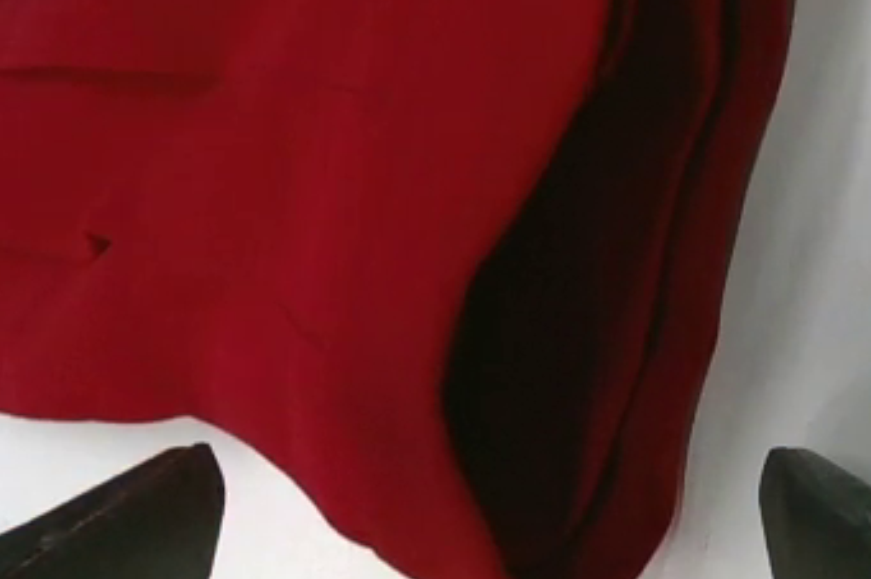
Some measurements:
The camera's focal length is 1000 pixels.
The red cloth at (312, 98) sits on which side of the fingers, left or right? Confirmed: left.
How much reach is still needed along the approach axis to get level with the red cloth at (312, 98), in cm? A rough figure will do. About 9cm.
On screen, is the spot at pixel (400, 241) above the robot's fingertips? Yes.
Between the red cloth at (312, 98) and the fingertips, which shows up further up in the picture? In the picture, the red cloth at (312, 98) appears further up.
